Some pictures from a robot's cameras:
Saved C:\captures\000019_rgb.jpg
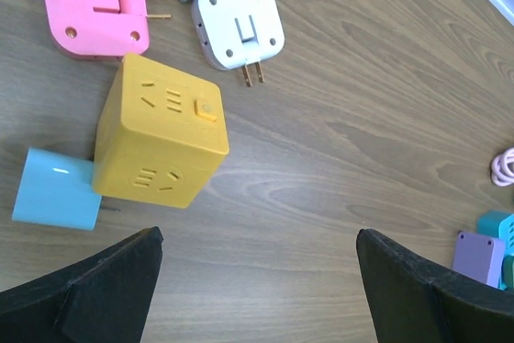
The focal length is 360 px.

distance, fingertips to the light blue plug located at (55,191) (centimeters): 12.9
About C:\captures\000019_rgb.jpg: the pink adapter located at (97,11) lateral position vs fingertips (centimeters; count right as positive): -9.9
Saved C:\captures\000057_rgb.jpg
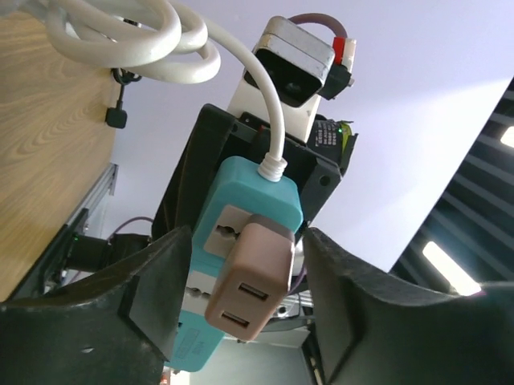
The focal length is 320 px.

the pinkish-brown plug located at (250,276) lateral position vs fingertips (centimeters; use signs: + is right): 0.2
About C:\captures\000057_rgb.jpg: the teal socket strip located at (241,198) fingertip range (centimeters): 2.0
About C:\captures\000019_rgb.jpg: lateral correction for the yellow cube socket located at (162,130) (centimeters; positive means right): -4.9
